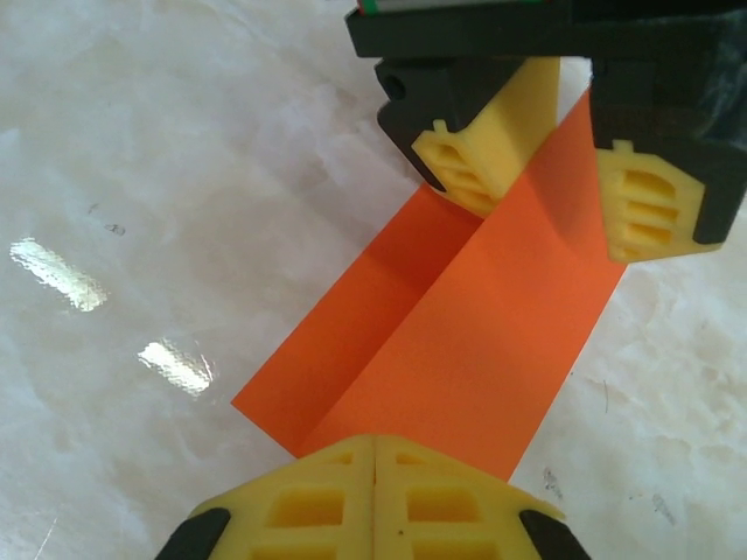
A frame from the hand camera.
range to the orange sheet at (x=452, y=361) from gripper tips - 37 mm
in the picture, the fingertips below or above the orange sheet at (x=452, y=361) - below
